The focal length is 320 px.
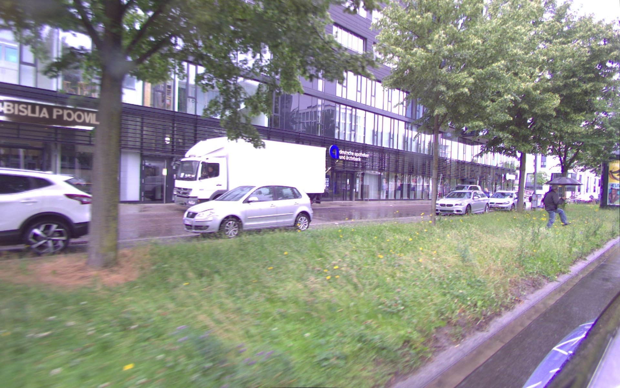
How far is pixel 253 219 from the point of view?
8.58 meters

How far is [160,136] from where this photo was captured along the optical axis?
56.8 ft

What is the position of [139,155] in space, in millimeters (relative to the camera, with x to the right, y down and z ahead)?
(-8914, -1808, 17114)

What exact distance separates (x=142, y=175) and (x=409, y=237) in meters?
18.2

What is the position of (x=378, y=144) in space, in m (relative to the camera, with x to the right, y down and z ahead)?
(7.04, -4.25, 30.94)

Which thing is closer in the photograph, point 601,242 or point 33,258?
point 33,258

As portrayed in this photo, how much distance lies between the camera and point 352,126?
2787 centimetres

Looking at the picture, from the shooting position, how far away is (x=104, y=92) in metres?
4.51

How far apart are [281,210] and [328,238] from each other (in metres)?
2.12

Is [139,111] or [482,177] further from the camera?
[482,177]

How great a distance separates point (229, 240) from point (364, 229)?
397cm

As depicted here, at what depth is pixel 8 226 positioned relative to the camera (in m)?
5.63

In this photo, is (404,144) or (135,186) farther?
(404,144)

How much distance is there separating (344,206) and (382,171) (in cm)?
1112

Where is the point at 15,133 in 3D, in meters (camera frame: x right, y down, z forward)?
(-12.61, -2.37, 13.91)

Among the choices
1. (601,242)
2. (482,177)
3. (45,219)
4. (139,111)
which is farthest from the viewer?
(482,177)

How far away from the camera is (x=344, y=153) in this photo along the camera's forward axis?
86.3 ft

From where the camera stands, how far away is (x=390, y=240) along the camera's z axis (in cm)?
746

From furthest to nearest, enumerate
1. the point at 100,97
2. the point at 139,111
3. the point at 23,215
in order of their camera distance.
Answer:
the point at 139,111 > the point at 23,215 > the point at 100,97

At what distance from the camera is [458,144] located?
41.3 m

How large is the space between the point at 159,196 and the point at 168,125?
5275 mm

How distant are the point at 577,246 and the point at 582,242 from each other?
2.31 feet

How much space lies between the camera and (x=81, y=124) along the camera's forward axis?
580 inches
